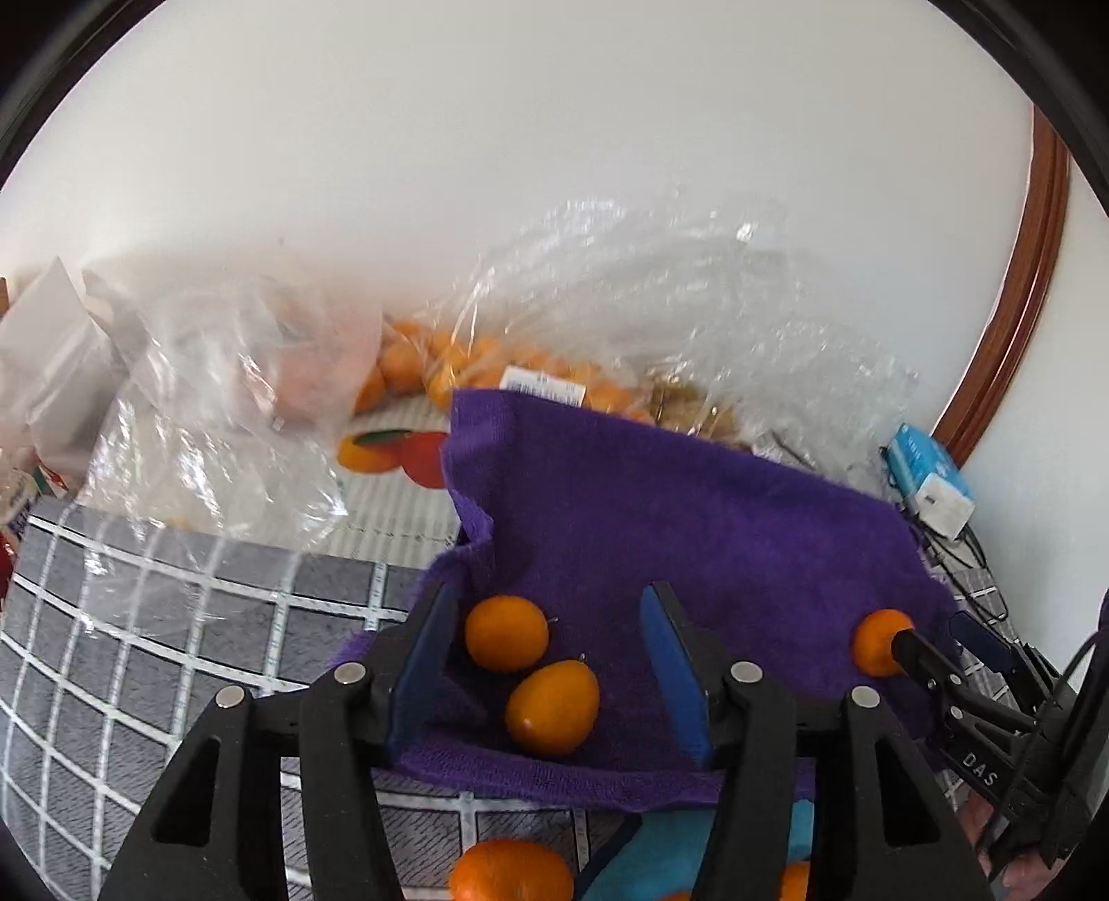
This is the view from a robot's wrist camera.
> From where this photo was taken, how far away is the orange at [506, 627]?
approx. 15.1cm
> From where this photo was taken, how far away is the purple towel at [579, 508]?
approx. 24.0cm
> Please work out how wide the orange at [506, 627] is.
approx. 3.2cm
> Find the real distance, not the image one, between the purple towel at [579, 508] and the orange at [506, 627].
approx. 10.3cm
